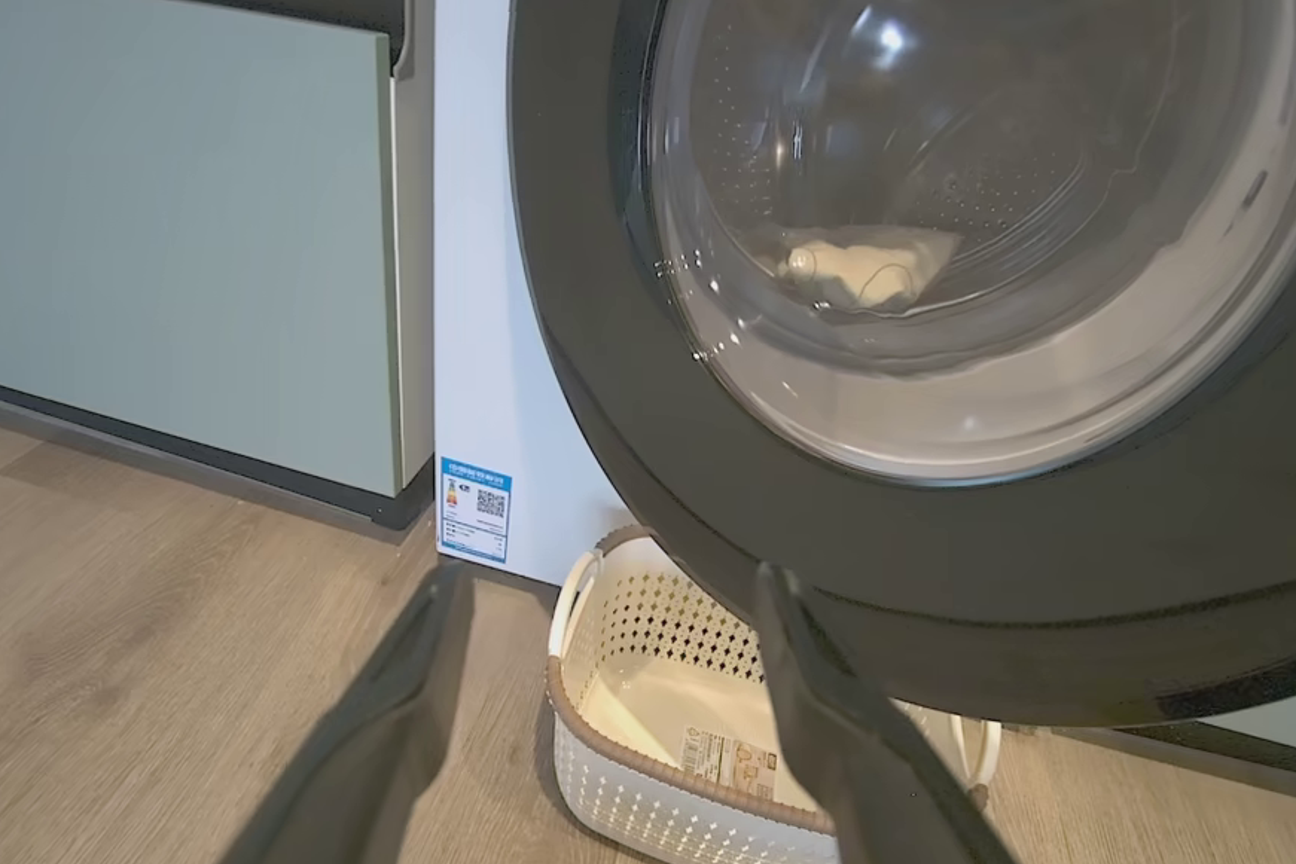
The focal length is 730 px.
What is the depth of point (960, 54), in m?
0.376
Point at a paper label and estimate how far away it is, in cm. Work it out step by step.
Pixel: (716, 757)
Endpoints: (683, 749), (775, 776)
Apparent size = √((775 − 683)² + (776 − 749)²) = 96 px
Actual size ≈ 7.5 cm
Depth = focal length × actual size ÷ apparent size = 730 × 7.5 ÷ 96 = 57.0 cm
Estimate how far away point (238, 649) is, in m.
0.630
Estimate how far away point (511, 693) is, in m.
0.616
